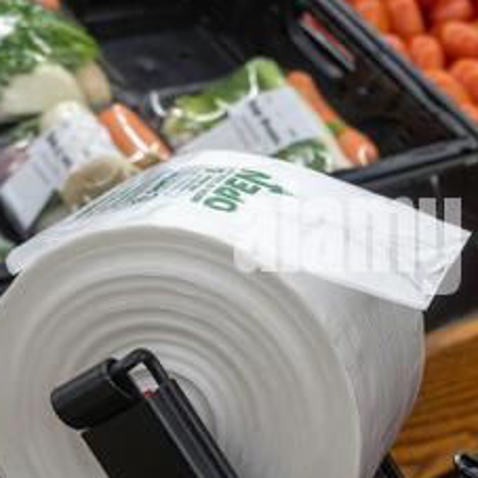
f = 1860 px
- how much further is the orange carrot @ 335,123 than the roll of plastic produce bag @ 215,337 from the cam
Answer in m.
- 0.82 m behind.
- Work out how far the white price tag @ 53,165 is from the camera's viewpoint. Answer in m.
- 1.62 m, roughly.
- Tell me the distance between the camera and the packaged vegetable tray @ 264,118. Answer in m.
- 1.70 m or so.
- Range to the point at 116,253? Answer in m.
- Maybe 0.93 m.
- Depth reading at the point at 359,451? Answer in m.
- I'd estimate 0.94 m.
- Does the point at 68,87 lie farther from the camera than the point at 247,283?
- Yes
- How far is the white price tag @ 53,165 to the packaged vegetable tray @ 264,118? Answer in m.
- It's about 0.20 m.
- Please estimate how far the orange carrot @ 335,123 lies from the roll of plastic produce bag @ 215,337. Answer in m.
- approx 0.84 m
